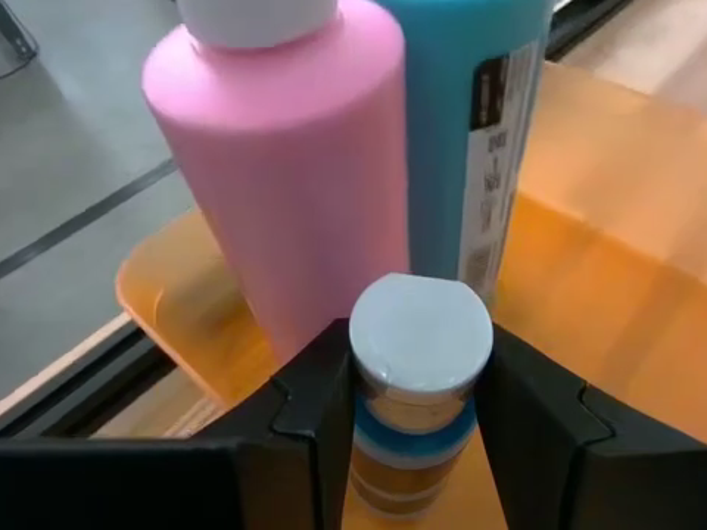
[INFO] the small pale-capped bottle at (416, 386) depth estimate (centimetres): 8
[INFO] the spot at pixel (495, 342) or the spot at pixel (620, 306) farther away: spot at pixel (620, 306)
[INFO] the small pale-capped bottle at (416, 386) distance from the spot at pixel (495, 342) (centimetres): 2
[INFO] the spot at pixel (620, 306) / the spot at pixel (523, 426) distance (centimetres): 15
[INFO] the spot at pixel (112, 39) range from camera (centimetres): 233
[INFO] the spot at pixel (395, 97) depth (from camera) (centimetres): 9
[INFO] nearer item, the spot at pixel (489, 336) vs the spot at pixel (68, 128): spot at pixel (489, 336)
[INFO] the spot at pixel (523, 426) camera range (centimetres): 7
